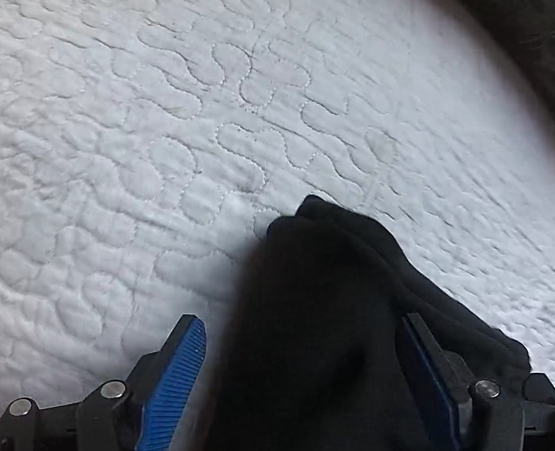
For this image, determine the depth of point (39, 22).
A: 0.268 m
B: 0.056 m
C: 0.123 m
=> C
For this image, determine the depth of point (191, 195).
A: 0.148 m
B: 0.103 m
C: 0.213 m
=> A
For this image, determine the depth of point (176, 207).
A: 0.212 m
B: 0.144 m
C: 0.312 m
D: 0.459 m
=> B
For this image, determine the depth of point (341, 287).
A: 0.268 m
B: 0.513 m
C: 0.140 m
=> C
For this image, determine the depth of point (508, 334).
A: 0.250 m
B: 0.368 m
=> A
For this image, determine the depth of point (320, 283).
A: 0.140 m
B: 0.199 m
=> A
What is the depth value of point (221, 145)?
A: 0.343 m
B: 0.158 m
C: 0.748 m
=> B
